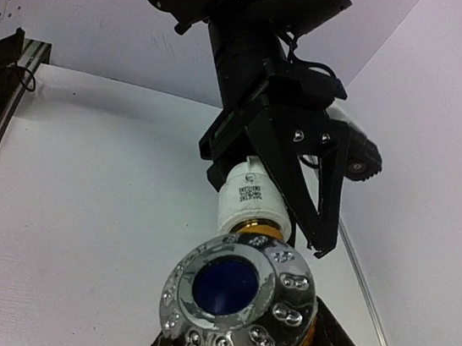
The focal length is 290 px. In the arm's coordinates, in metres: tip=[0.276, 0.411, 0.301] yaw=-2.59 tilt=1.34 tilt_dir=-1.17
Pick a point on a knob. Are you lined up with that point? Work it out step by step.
Knob: pixel (237, 288)
Where the gripper would land if lowered vertically: (255, 311)
Gap right in the picture ≈ -0.017 m
Gap up in the picture ≈ 0.000 m
Picture right, in the arm's axes = (cos(yaw), sin(yaw)) = (cos(-2.59), sin(-2.59)) = (-0.852, -0.524)
Picture up, in the arm's axes = (-sin(yaw), cos(yaw)) = (0.524, -0.852)
Move = gap right × picture right + gap up × picture up = -0.017 × (-0.852, -0.524) + 0.000 × (0.524, -0.852) = (0.014, 0.009) m
New position = tip + move = (0.276, 0.411) + (0.014, 0.009) = (0.290, 0.420) m
Distance to move = √(0.014² + 0.009²) = 0.017 m
Lined up (within 0.02 m)? 0.017 < 0.02, so yes
